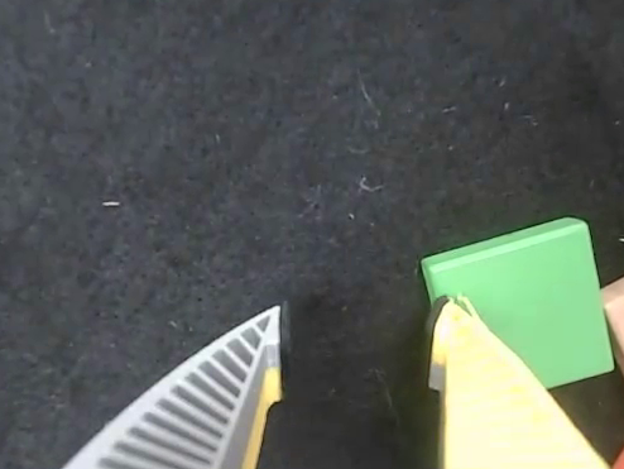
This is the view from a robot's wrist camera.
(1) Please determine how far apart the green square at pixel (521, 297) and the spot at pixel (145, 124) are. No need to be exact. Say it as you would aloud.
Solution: Three inches.
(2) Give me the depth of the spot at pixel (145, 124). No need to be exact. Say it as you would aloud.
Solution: Five inches.
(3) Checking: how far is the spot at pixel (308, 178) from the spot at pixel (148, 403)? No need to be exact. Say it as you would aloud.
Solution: Two inches.
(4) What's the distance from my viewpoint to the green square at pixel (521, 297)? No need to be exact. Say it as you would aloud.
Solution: Five inches.
